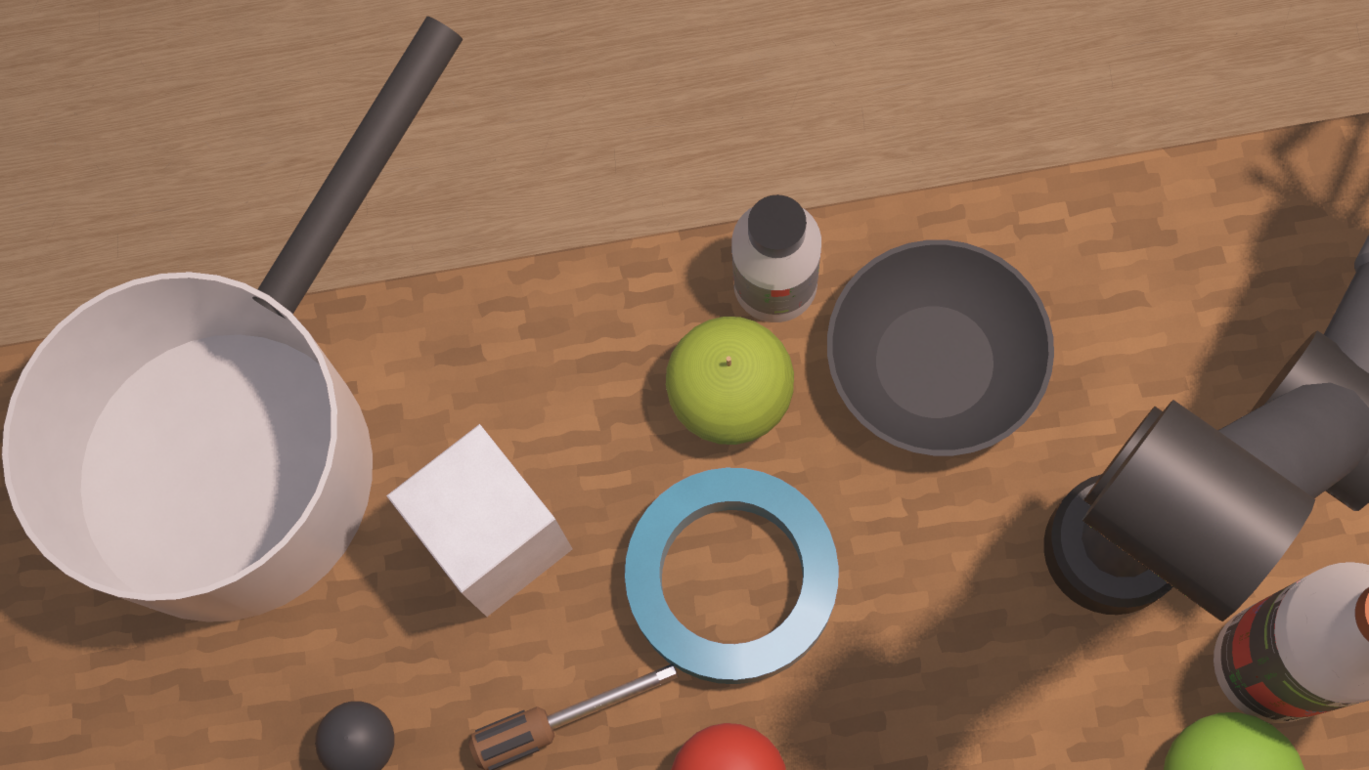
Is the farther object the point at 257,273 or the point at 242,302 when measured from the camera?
the point at 257,273

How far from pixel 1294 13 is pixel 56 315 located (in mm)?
1283

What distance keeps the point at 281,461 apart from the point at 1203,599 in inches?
21.28

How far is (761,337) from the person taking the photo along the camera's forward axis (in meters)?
0.92

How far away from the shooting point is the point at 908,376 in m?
0.96

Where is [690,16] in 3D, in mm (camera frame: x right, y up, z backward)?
(7, 380, -1798)

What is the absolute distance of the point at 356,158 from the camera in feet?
2.94

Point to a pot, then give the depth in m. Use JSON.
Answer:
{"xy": [208, 413], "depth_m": 0.973}

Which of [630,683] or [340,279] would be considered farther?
[340,279]

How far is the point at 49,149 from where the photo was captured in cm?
178.7

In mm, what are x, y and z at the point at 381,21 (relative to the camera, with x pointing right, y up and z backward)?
(-314, 377, -1810)

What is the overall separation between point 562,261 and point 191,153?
2.995 ft

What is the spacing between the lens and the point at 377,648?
3.078ft

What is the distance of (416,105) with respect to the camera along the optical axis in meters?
0.90

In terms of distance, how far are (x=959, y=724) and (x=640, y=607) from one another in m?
0.18

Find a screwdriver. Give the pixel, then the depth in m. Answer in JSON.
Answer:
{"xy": [540, 726], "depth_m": 0.903}

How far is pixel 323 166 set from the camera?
1769 millimetres

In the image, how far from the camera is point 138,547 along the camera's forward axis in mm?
954
